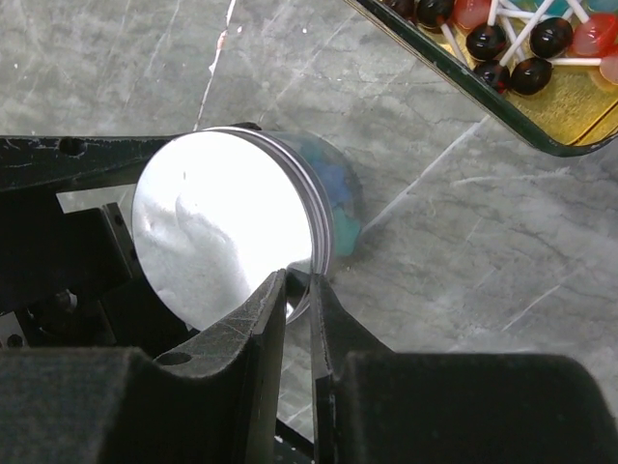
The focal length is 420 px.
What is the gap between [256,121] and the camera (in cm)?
22.0

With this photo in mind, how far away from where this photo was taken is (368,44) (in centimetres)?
19.1

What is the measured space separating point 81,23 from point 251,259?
0.203m

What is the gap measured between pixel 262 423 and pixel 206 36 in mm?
205

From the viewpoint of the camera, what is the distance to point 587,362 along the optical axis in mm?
181

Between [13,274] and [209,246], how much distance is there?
0.070m

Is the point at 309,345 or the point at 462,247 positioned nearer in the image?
the point at 462,247

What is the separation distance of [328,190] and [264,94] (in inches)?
2.92

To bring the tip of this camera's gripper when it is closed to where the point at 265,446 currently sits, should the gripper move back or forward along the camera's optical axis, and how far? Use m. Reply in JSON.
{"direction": "back", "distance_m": 0.065}

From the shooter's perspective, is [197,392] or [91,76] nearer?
[197,392]

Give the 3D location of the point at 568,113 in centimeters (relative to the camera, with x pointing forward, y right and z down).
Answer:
(16.3, 10.2, -4.7)

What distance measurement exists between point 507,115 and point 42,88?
28.4 cm

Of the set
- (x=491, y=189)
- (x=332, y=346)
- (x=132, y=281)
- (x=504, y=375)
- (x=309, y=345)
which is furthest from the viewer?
(x=309, y=345)

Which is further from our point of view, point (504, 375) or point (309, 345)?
point (309, 345)

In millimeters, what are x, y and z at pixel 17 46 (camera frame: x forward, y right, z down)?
(276, -193, -123)

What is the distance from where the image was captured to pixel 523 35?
0.488 ft

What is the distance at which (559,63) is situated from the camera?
0.515 ft

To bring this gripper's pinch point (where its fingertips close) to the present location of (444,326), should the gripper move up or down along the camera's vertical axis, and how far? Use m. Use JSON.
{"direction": "down", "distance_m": 0.028}

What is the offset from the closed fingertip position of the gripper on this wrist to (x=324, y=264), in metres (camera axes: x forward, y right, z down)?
(0.009, 0.010, -0.006)

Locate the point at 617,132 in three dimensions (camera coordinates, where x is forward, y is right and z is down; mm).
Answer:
(117, 87, -28)

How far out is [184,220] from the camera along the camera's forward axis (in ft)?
0.535

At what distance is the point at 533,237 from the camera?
180mm

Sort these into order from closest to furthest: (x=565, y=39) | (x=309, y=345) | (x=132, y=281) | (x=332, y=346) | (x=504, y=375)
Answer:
(x=504, y=375)
(x=332, y=346)
(x=565, y=39)
(x=132, y=281)
(x=309, y=345)

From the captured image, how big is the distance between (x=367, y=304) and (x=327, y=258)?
0.219 ft

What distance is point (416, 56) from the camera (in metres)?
0.182

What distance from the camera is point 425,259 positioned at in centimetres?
20.0

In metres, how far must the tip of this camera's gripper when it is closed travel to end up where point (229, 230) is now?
0.032
